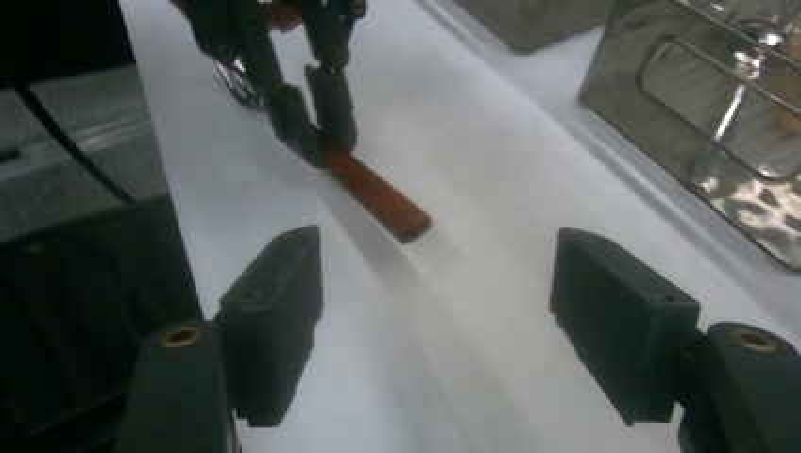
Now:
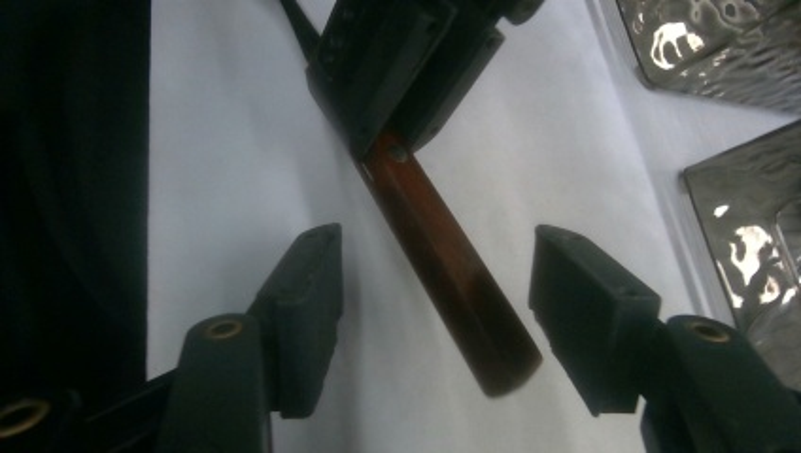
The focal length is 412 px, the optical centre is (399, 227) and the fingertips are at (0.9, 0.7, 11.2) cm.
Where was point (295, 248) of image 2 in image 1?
[266, 252]
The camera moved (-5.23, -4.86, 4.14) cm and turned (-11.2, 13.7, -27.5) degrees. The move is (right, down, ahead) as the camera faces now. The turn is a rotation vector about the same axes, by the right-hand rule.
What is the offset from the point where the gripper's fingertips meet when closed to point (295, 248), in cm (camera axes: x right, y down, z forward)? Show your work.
In image 1: (266, 252)
Lens distortion: small
Corrected for the turn = (266, 252) rotated by (11.2, -13.7, 27.5) degrees = (169, 73)
Disparity in y = 73 - 248 = -175 px
Pixels from centre = 73 - 227 = -154 px
Depth = (focal length × move down - pixels from centre × move ahead) / disparity = (412 × (-4.86) - (-154) × 4.14) / (-175) = (-2002.32 - (-637.56)) / (-175) = -1364.76 / (-175) = 7.8 cm
Right of the camera = (x - centre x) × depth / focal length = (295 - 399) × 7.8 / 412 = -2.0 cm
Down from the camera = (y - centre y) × depth / focal length = (248 - 227) × 7.8 / 412 = 0.4 cm
Offset = (right, down, depth) - fingertips = (-2.0, 0.4, 7.8) - (0.9, 0.7, 11.2) = (-2.9, -0.3, -3.4) cm
Between the fingers? maybe
